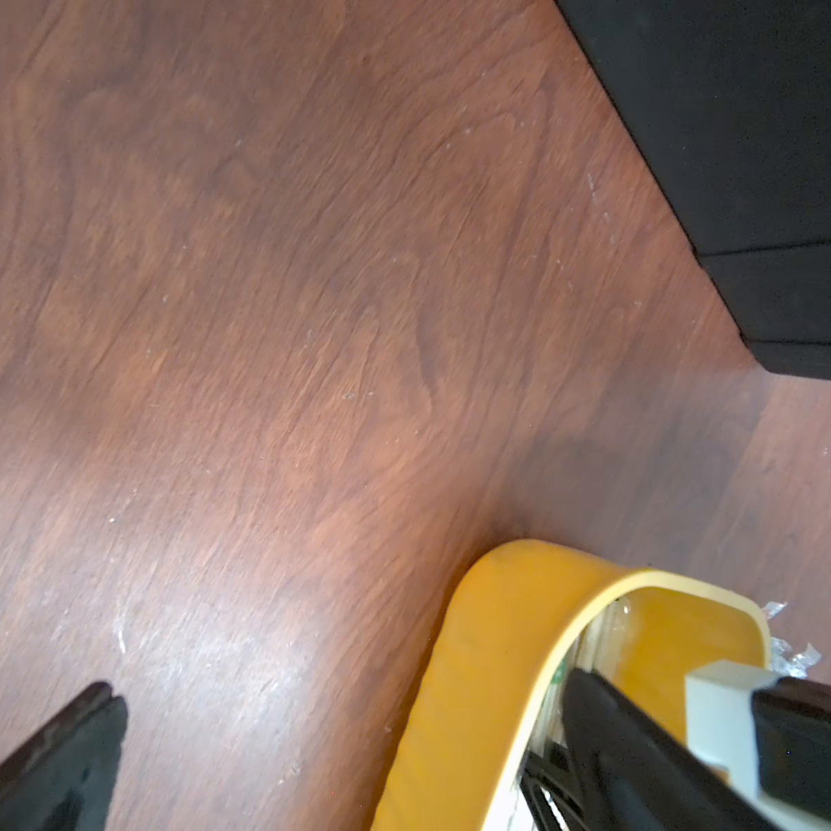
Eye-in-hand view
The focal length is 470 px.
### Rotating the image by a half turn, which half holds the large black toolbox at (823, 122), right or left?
left

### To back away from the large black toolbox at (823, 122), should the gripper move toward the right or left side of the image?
left

